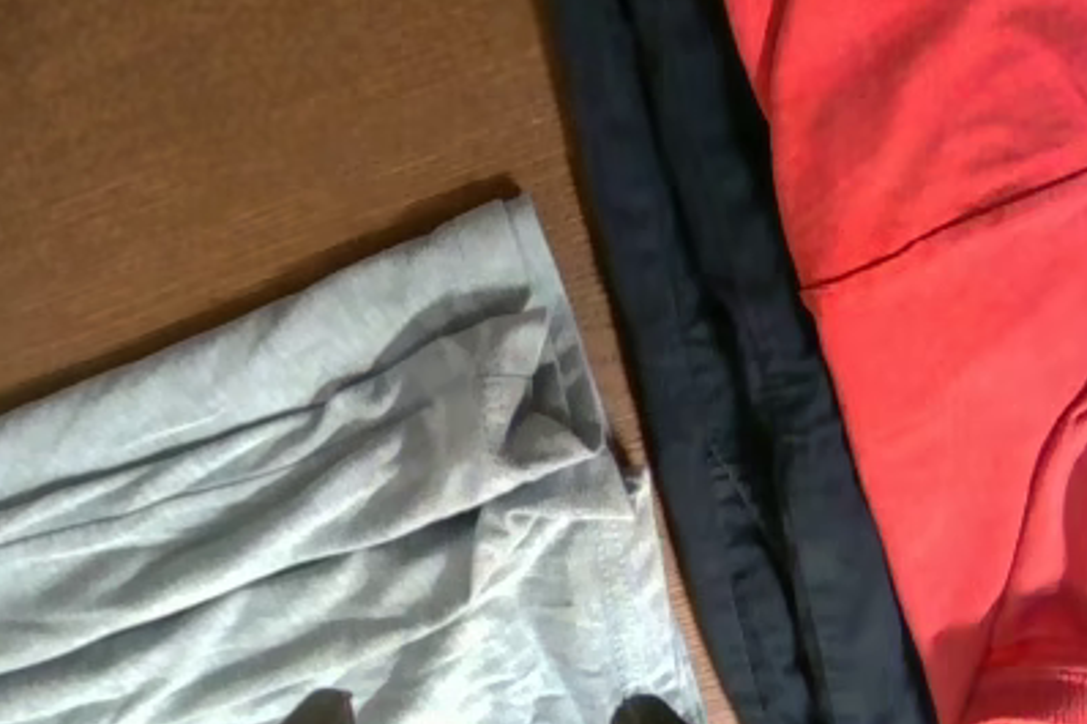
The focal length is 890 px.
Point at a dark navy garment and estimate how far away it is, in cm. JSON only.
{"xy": [741, 416], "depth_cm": 25.8}
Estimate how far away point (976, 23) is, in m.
0.21
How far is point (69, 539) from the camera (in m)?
0.28
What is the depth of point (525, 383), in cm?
25.2
